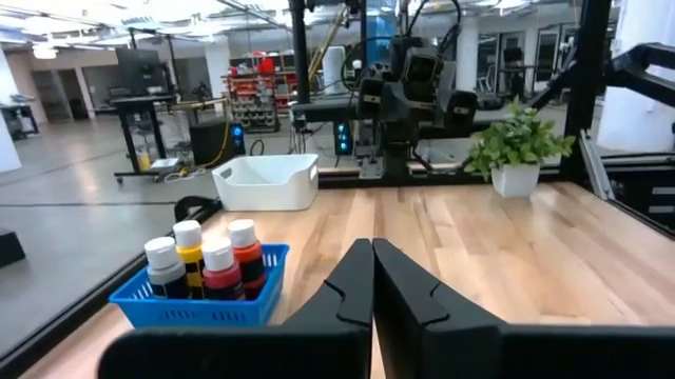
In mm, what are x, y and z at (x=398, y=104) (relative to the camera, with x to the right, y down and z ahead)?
(87, -133, 515)

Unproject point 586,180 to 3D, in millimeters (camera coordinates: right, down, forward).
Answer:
(487, -25, 669)

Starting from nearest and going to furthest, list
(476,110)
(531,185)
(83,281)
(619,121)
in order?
(476,110)
(531,185)
(83,281)
(619,121)

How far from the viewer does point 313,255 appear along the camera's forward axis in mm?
496

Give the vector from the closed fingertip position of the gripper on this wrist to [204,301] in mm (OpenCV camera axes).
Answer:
(-135, 81, 202)

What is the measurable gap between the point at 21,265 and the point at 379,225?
9.673 feet

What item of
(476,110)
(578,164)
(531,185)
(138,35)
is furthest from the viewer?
(138,35)

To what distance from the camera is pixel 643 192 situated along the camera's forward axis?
67.9 cm

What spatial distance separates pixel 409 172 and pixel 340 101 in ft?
1.898

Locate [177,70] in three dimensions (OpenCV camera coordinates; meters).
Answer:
(-2.185, -1.653, 4.555)

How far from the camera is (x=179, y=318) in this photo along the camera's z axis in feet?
1.079

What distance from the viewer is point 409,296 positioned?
0.068 meters

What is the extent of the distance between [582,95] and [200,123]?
449.1 cm

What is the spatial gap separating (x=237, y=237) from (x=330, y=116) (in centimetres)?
93.0

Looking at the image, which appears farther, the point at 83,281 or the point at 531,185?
the point at 83,281

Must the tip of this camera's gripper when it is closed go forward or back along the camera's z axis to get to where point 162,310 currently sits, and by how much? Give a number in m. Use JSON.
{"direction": "forward", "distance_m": 0.215}

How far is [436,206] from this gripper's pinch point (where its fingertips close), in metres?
0.544

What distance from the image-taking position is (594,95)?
64.1cm

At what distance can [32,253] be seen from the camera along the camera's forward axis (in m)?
2.550

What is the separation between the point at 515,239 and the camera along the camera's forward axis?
49.2 centimetres

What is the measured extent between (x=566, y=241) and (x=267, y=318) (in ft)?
1.362

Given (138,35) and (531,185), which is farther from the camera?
(138,35)

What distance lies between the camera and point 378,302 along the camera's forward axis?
0.087m

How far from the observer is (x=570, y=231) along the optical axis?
1.649ft

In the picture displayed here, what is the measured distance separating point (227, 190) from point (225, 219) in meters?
0.059

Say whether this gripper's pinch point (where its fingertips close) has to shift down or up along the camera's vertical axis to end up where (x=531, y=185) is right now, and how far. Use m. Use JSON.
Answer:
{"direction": "up", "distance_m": 0.032}
